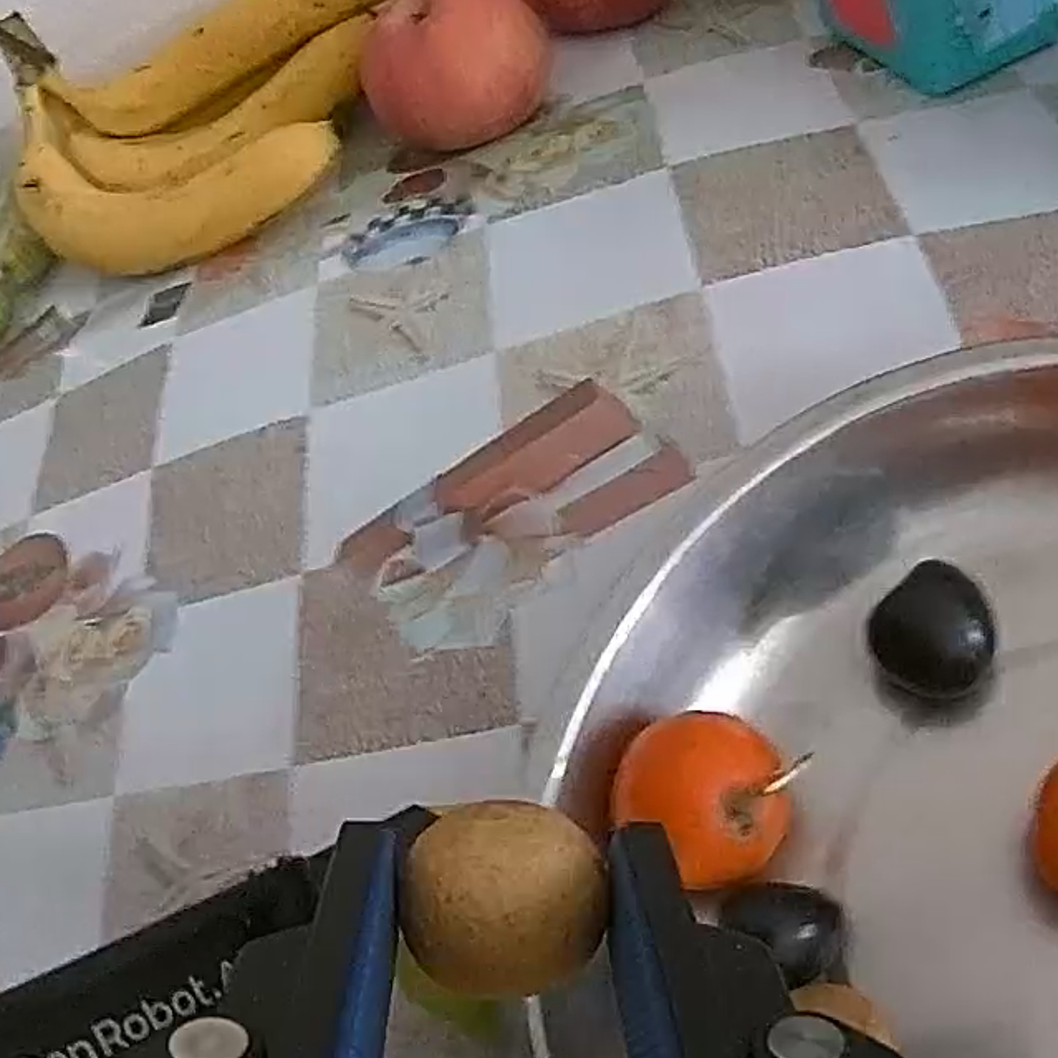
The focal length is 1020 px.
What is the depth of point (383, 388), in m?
0.32
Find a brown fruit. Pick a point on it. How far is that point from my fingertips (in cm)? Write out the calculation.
Where the fingertips would meet: at (499, 872), depth ≈ 12.9 cm
Brown fruit: at (505, 896), depth ≈ 11.1 cm
Forward = object depth − fingertip depth = 11.1 − 12.9 = -1.8 cm
Right of the fingertips ≈ 0.1 cm
Down from the fingertips ≈ -0.2 cm
Distance = √(forward² + right² + down²) = √((-1.8)² + 0.1² + (-0.2)²) = 1.8 cm
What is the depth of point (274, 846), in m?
0.26
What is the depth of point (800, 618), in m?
0.22
